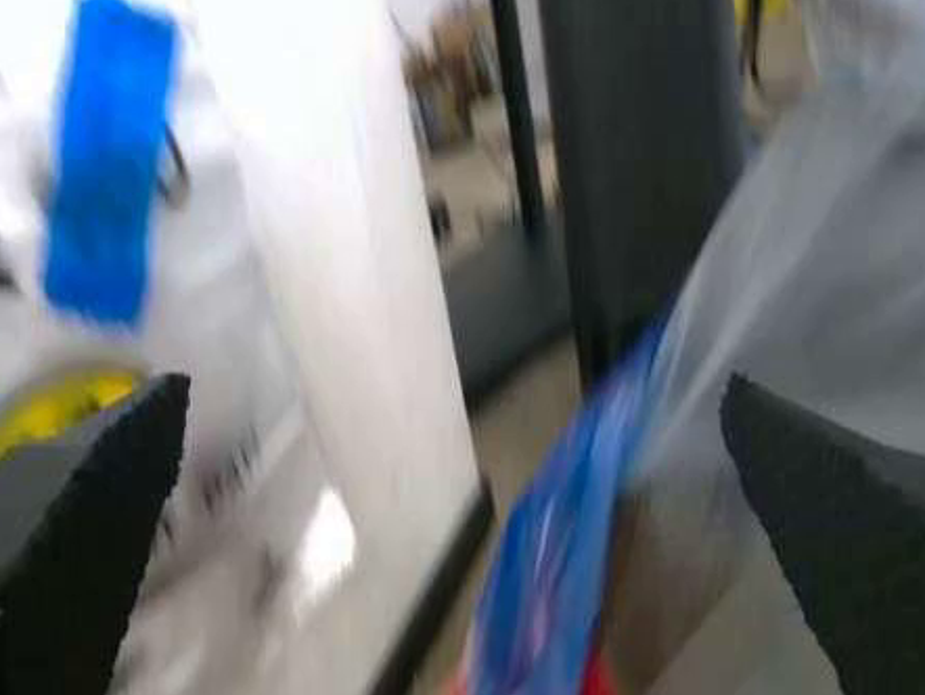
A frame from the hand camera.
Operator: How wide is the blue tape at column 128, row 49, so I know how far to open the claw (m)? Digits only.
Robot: 0.051
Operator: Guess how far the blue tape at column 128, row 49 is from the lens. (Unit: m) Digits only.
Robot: 0.364
